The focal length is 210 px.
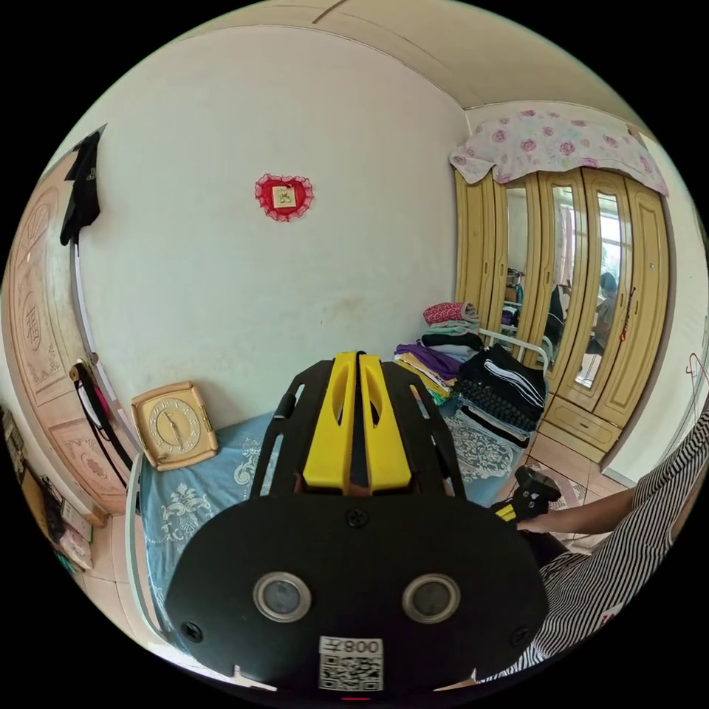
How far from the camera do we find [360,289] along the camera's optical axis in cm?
112.6

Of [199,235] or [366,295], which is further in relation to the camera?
[366,295]

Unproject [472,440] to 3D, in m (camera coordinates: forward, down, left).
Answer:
(0.801, 0.357, -0.517)

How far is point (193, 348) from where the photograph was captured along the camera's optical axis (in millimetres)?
732

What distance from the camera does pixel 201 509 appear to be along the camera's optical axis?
1.673 feet

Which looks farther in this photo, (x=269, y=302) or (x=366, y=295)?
(x=366, y=295)

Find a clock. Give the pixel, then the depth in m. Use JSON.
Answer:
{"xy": [173, 425], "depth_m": 0.681}

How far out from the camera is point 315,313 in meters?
1.02

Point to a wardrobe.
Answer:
(591,295)

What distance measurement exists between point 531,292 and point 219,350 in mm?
1958

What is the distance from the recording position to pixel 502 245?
3.843 ft

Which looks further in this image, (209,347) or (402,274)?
(402,274)

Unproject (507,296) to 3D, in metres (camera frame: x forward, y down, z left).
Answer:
(1.371, -0.514, -1.225)

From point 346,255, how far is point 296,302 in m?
0.37

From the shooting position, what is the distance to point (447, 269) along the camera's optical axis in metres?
1.54

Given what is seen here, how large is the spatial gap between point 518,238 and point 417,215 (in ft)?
2.60

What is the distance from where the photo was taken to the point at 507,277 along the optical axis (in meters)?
1.24

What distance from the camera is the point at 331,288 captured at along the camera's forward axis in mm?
1027

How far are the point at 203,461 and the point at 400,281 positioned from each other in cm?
148.2
